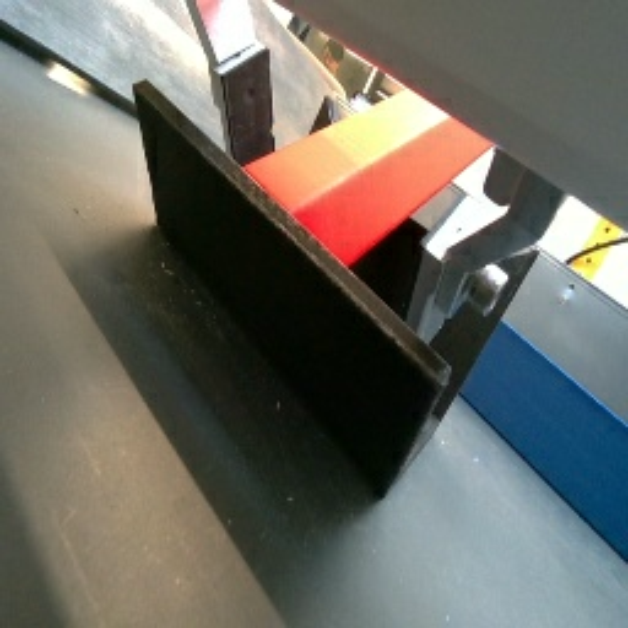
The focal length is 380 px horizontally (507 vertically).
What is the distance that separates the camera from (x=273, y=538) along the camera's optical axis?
0.245 ft

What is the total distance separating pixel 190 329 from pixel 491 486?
14.6 centimetres

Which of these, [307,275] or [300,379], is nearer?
[307,275]

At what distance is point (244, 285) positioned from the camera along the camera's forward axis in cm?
12.1

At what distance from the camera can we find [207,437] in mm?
84

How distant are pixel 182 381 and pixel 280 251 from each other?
3.5 cm

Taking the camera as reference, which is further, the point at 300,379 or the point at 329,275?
the point at 300,379

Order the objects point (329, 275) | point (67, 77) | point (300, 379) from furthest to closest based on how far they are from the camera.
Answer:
point (67, 77) > point (300, 379) > point (329, 275)

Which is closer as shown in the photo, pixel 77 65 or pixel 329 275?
pixel 329 275

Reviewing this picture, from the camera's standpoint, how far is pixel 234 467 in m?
0.082

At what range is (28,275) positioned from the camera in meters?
0.086

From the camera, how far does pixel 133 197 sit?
166mm

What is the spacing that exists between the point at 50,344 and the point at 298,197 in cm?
6.9

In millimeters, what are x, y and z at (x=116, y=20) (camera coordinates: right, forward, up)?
(-141, 281, 163)

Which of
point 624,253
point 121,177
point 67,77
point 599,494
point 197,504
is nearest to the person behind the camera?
point 197,504

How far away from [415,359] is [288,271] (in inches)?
1.50

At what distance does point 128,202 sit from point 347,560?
0.134 meters

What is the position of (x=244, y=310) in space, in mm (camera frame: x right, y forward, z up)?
(-21, 127, 1)

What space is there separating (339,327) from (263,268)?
2.8cm

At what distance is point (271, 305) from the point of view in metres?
0.113

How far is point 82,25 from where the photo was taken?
0.838 ft

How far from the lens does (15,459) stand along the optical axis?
0.182ft

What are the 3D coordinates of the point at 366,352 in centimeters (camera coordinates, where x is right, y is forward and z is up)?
(1.4, 9.0, -0.7)
